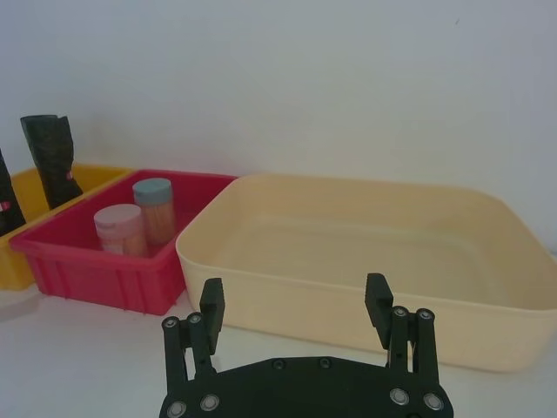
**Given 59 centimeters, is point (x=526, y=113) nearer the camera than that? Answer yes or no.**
yes

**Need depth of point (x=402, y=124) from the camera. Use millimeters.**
I'd say 411 millimeters.

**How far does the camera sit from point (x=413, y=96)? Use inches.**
Estimated at 15.5 inches.

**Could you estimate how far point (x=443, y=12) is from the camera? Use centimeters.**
The depth is 34.9 centimeters.

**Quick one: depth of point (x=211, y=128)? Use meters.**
Around 0.502 meters.

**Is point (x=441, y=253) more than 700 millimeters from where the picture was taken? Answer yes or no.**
no

